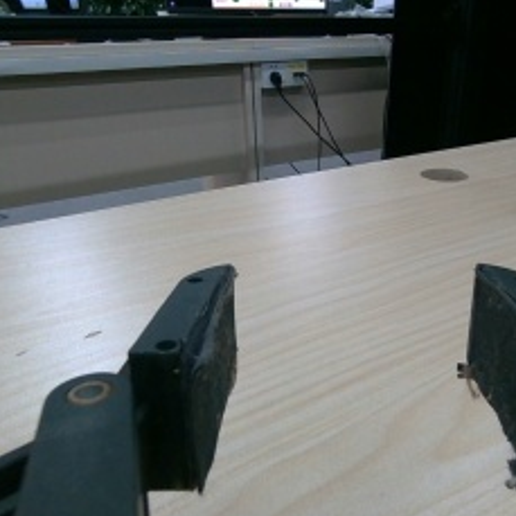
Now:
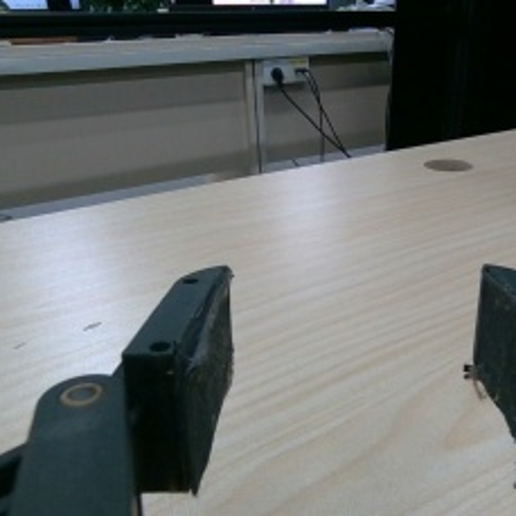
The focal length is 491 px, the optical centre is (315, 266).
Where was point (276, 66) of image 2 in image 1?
[274, 70]
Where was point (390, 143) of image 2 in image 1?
[388, 149]
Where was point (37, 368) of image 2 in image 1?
[39, 375]
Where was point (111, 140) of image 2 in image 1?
[109, 142]
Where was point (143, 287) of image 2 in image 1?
[142, 295]
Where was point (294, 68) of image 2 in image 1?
[292, 72]
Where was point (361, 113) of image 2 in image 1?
[359, 117]
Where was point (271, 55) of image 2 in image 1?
[270, 59]
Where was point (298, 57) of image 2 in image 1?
[297, 61]
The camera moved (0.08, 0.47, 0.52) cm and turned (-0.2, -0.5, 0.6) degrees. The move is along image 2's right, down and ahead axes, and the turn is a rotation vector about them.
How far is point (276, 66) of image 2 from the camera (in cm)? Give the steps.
Match in image 1: (274, 70)
Lens distortion: small
With the camera's turn undone = (274, 70) rotated by (0.2, 0.5, -0.6) degrees = (276, 69)
Parallax in y = 69 - 66 = 3 px, too small to triangulate
Depth: about 160.3 cm
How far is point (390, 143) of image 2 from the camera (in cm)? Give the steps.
Match in image 1: (388, 149)
Lens distortion: small
With the camera's turn undone = (388, 149) rotated by (0.2, 0.5, -0.6) degrees = (391, 146)
Parallax in y = 146 - 143 = 3 px, too small to triangulate
Depth: about 157.8 cm
